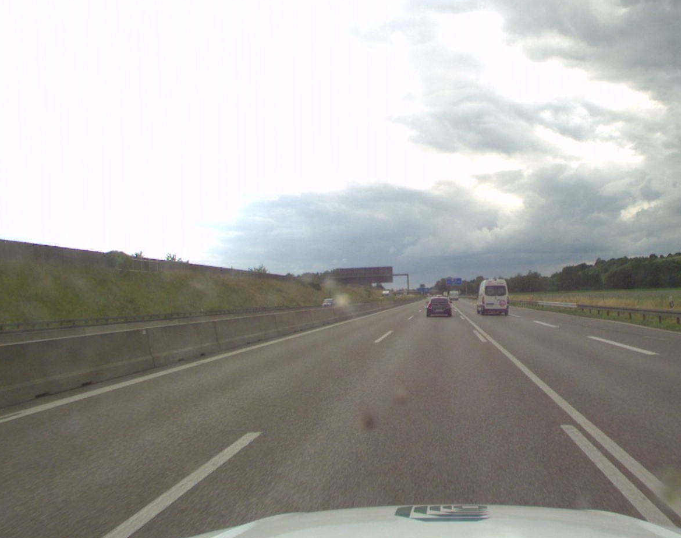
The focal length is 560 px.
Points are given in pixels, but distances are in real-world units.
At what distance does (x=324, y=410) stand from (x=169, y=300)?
67.7m

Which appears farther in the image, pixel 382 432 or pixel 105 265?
pixel 105 265

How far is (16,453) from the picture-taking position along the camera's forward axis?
256 inches

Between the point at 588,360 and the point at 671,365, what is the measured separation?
1.91m

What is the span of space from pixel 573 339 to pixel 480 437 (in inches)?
571

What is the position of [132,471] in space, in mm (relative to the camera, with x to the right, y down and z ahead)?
(-1851, 1859, 5547)

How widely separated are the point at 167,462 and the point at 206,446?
0.46 m

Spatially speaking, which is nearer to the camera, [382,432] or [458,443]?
[458,443]

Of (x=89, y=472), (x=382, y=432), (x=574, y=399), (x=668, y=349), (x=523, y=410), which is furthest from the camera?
(x=668, y=349)

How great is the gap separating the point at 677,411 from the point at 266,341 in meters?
16.3

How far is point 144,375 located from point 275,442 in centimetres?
716

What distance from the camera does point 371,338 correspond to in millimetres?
21070

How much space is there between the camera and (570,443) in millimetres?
5518

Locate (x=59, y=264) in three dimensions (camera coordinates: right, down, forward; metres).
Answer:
(-27.46, -0.33, 62.71)

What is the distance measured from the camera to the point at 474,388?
9151 millimetres

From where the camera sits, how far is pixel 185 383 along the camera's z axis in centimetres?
1115

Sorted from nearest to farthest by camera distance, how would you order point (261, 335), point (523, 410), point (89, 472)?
point (89, 472)
point (523, 410)
point (261, 335)

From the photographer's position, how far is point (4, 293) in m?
49.2

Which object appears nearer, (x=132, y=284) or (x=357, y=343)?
(x=357, y=343)

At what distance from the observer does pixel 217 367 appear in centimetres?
1372

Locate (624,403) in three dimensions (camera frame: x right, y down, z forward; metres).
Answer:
(4.02, 1.87, 7.32)

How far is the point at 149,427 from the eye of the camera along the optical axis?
24.3 feet

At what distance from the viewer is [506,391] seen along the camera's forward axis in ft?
28.4
